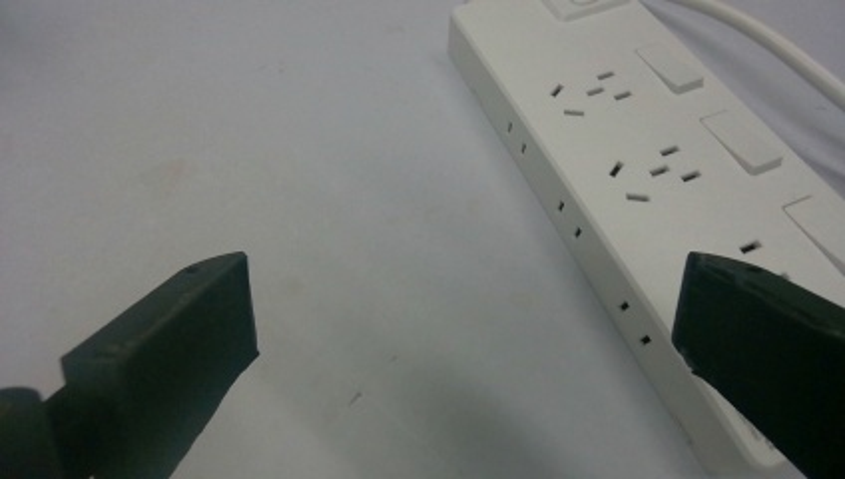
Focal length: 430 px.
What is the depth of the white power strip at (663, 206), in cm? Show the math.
Real size: about 8.8 cm
Edges: (578, 260), (776, 137)
Apparent size = sqrt((776 - 578)^2 + (260 - 137)^2) = 233 px
Depth = focal length * real size / apparent size = 430 * 8.8 / 233 = 16.2 cm
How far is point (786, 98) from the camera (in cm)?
20.4
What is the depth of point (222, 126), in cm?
21.0
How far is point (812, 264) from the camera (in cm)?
14.0
